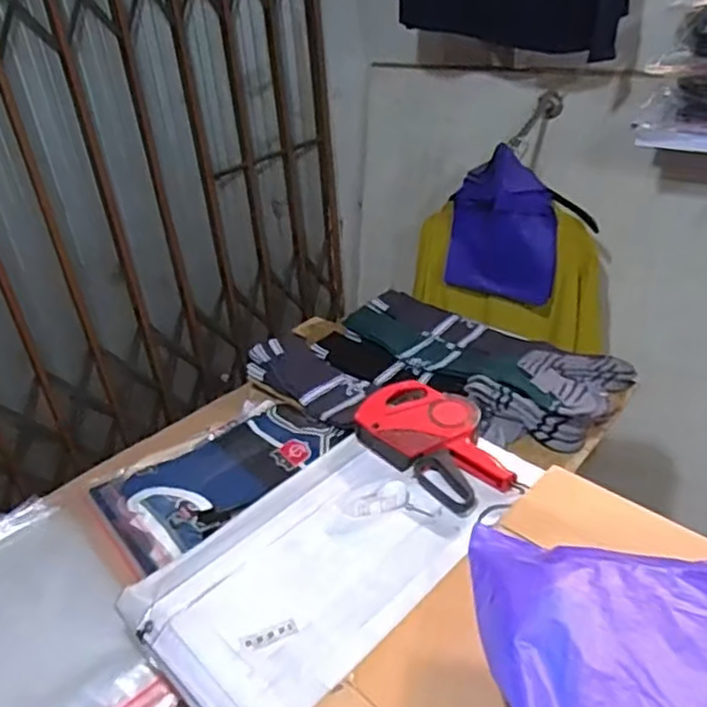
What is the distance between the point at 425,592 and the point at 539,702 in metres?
0.290

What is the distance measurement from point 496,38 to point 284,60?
0.782 meters

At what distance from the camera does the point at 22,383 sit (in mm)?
1803

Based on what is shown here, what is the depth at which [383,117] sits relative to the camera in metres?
1.970

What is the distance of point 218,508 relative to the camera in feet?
3.213

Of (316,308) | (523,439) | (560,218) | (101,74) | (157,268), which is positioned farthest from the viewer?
(316,308)

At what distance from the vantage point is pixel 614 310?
1.767 meters

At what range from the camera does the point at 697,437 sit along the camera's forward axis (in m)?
1.719

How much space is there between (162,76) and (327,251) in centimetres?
80.5

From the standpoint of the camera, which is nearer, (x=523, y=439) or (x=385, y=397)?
(x=385, y=397)

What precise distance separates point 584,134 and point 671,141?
1.347 feet

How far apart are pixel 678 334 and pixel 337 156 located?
1.119 metres

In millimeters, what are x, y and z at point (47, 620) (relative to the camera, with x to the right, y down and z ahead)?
(-381, 333, 849)

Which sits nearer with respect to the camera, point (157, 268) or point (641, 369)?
point (641, 369)

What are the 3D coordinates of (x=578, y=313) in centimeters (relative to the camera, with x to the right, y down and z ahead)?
(52.3, -9.4, 158.3)

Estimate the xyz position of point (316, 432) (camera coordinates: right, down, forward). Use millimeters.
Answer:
(-61, 131, 1129)

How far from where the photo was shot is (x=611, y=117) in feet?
5.323

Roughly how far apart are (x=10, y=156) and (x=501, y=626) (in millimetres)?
1619

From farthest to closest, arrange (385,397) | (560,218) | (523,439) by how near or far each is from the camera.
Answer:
(560,218) → (523,439) → (385,397)

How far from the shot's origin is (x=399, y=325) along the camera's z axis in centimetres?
137.1

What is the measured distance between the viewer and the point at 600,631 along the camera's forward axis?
1.685 ft

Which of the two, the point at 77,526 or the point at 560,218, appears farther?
the point at 560,218

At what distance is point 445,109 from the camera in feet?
6.165
